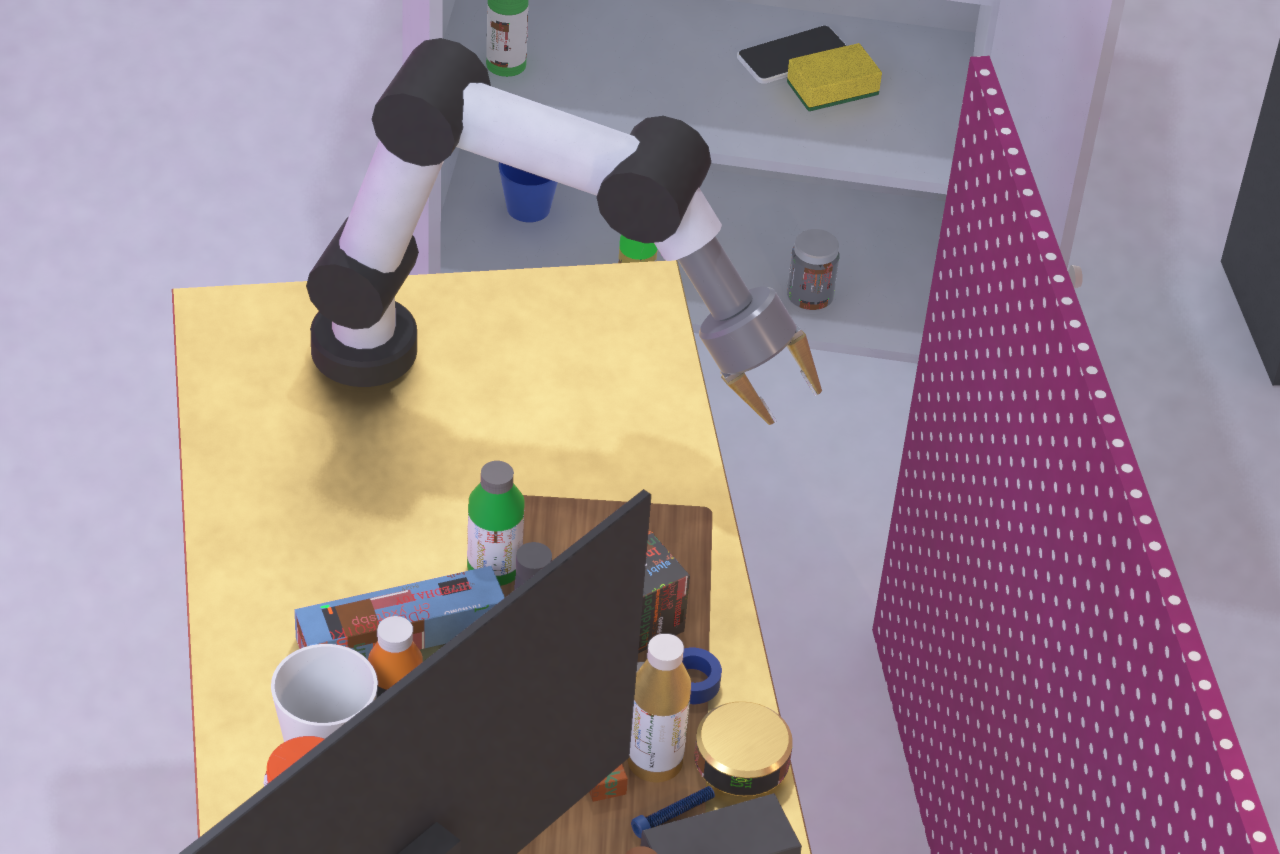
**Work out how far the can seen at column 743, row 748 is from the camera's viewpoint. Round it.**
About 2.6 m.

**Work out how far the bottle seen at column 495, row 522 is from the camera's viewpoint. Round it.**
About 2.7 m.

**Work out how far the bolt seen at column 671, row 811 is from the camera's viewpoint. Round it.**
About 2.5 m.

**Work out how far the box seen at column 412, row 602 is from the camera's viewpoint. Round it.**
About 2.6 m.

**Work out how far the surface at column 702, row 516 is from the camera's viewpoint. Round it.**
About 2.8 m.

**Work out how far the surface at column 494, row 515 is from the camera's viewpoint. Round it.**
About 2.7 m.

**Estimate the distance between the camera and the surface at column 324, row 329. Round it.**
About 2.9 m.

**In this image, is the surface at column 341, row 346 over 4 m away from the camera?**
No.

